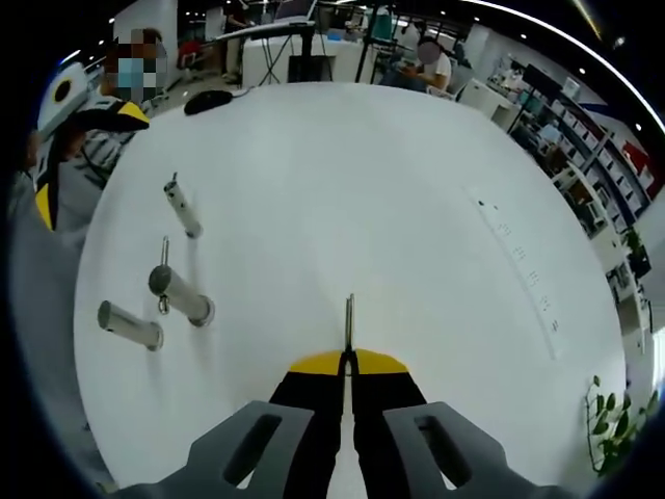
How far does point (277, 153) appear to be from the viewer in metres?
0.257

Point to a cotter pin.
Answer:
[349,317]

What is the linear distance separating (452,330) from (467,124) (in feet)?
1.962

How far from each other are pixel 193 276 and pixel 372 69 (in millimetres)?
2266

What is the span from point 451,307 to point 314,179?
7.81 inches

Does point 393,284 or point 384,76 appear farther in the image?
point 384,76

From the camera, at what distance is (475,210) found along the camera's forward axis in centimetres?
26.7

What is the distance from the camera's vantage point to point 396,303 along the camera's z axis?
181 mm

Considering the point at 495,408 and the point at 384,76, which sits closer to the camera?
the point at 495,408

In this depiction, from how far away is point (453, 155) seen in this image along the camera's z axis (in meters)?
0.340

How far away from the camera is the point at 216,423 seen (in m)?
0.106

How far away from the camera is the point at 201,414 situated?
0.106m

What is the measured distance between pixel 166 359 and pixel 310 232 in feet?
0.573

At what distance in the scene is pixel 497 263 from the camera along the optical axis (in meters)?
0.225

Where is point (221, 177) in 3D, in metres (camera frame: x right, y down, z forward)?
(-0.144, -0.092, 0.223)

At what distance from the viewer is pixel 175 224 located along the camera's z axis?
18.2 centimetres

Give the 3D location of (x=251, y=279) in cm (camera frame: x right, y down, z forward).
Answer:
(-7.5, 2.1, 17.0)
